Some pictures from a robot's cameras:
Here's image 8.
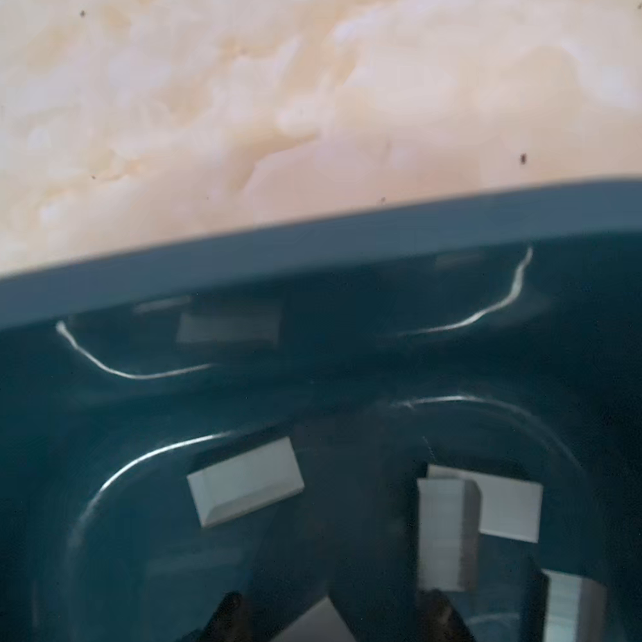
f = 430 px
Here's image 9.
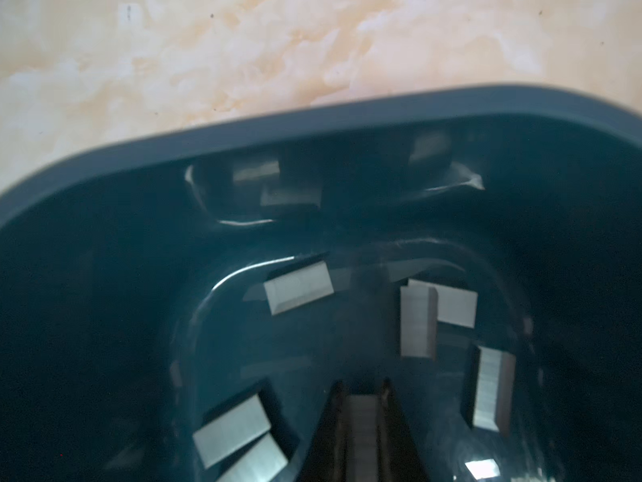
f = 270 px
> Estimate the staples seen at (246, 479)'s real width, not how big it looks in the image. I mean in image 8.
1.3 cm.
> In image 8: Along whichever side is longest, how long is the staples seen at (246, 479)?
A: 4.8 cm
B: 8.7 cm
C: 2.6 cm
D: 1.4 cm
C: 2.6 cm
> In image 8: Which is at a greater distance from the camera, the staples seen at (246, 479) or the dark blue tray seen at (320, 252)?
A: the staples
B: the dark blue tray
A: the staples
